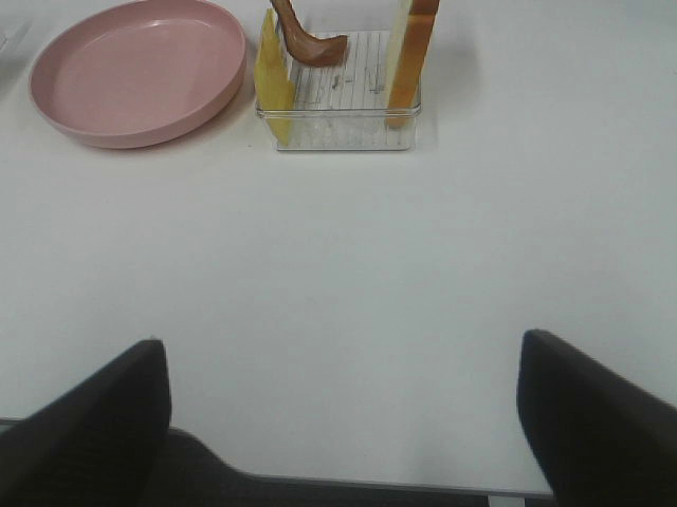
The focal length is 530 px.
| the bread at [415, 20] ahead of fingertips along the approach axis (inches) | 11.9 |
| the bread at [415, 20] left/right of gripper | right |
